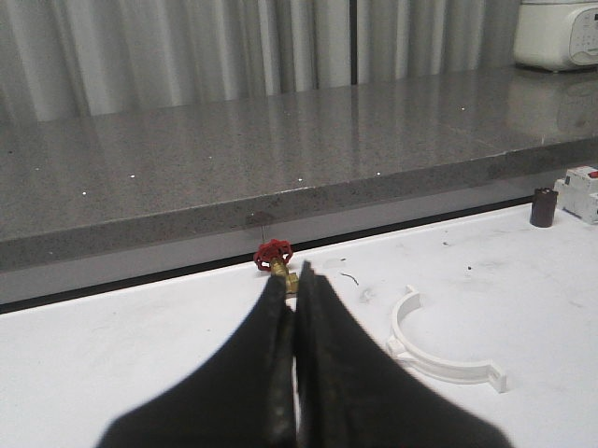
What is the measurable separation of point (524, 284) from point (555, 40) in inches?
36.12

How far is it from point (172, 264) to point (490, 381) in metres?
0.403

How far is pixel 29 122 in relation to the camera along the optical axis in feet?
3.624

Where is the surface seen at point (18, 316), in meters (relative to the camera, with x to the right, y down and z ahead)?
(-0.341, 0.138, 0.559)

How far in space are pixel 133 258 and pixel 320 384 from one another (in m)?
0.563

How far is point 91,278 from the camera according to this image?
591mm

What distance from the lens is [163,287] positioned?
595mm

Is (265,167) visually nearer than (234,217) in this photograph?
No

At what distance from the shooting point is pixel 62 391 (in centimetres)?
44.6

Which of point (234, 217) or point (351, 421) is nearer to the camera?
point (351, 421)

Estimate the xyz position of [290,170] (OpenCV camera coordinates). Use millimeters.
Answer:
(-15, -49, 683)

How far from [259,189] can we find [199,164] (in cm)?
16.1

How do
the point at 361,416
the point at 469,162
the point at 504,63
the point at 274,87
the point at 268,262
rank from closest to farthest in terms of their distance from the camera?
the point at 361,416 < the point at 268,262 < the point at 469,162 < the point at 274,87 < the point at 504,63

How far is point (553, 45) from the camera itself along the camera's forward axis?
1.202 m

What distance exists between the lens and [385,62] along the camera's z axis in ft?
4.339

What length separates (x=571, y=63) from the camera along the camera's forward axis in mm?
1191

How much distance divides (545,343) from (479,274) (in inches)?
4.89

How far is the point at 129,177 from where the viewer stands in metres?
0.700

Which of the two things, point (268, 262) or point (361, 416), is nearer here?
point (361, 416)

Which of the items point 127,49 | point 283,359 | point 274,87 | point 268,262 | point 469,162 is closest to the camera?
point 283,359

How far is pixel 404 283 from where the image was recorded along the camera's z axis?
565mm

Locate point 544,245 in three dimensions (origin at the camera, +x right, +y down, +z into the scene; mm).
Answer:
(328, 56, 620)

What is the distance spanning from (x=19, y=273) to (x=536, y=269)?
63.6 cm
